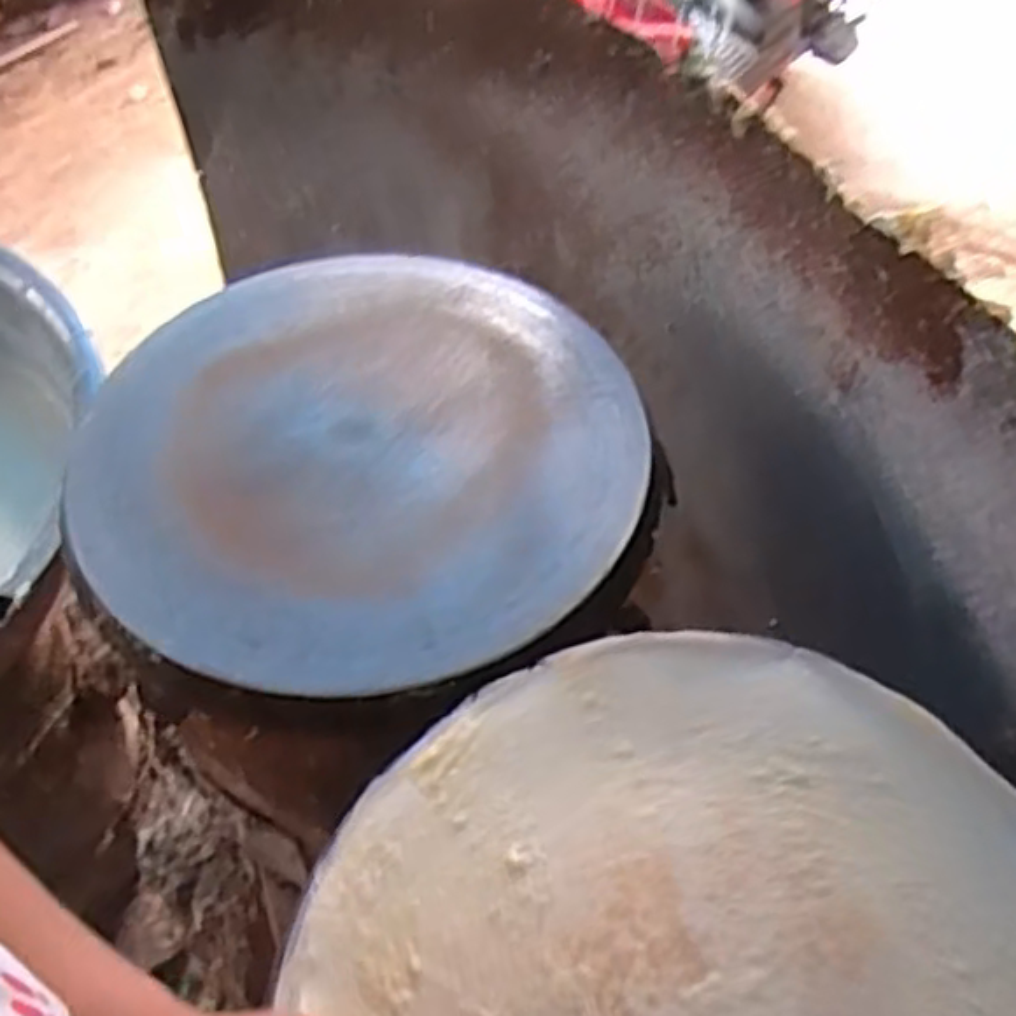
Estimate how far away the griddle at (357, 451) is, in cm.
70.2
